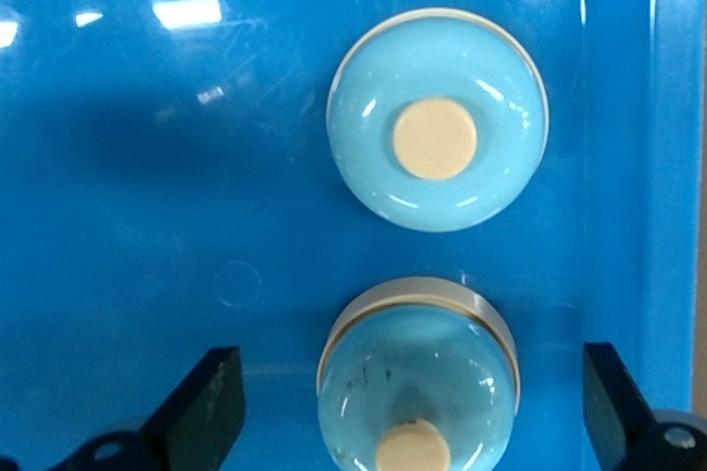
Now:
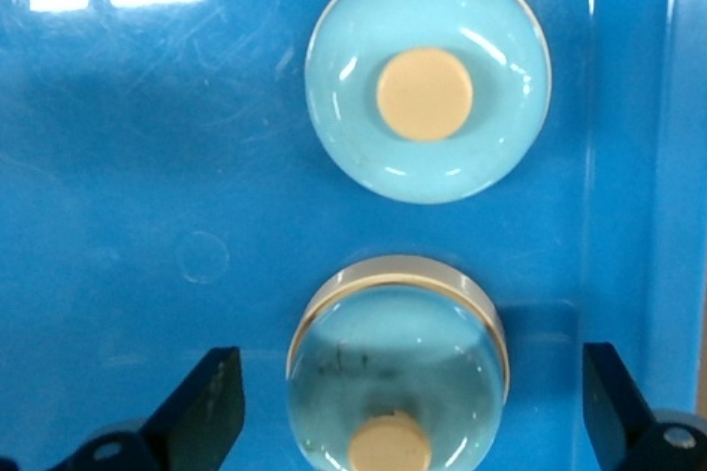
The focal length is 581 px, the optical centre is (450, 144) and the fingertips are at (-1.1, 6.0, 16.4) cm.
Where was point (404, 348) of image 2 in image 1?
[423, 362]
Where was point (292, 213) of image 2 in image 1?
[319, 241]
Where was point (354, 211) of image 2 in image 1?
[376, 238]
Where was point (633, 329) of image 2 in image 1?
[630, 331]
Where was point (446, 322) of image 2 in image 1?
[460, 337]
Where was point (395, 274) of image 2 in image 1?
[413, 294]
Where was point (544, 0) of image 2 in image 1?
[538, 35]
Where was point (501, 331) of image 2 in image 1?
[511, 343]
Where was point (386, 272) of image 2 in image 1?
[405, 293]
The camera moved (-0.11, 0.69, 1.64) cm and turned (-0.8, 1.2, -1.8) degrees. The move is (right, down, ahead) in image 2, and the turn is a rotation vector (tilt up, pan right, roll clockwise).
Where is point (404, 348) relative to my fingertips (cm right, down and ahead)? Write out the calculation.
Match in image 1: (423, 362)
Lens distortion: small
Corrected for the turn = (423, 362) rotated by (0.8, -1.2, 1.8) degrees = (404, 352)
Disparity in y = 352 - 348 = 4 px, too small to triangulate
Depth ≈ 14.3 cm
Right of the camera = (x - centre x) · depth / focal length = (404 - 450) · 14.3 / 581 = -1.1 cm
Down from the camera = (y - centre y) · depth / focal length = (348 - 144) · 14.3 / 581 = 5.0 cm
Offset = (right, down, depth) - fingertips = (-1.1, 5.0, 14.3) - (-1.1, 6.0, 16.4) = (0.0, -1.0, -2.1) cm
Between the fingers? maybe
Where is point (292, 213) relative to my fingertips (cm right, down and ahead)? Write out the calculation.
Match in image 1: (319, 241)
Lens distortion: small
Corrected for the turn = (319, 241) rotated by (0.8, -1.2, 1.8) degrees = (304, 229)
Disparity in y = 229 - 213 = 16 px
Pixels from centre = 229 - 144 = 85 px
Depth = (focal length · move down - pixels from centre · move ahead) / disparity = (581 · 0.69 - 85 · 1.64) / 16 = (400.89 - 139.4) / 16 = 261.49 / 16 = 16.3 cm
Right of the camera = (x - centre x) · depth / focal length = (292 - 450) · 16.3 / 581 = -4.4 cm
Down from the camera = (y - centre y) · depth / focal length = (213 - 144) · 16.3 / 581 = 1.9 cm
Offset = (right, down, depth) - fingertips = (-4.4, 1.9, 16.3) - (-1.1, 6.0, 16.4) = (-3.3, -4.1, -0.1) cm
Between the fingers? no
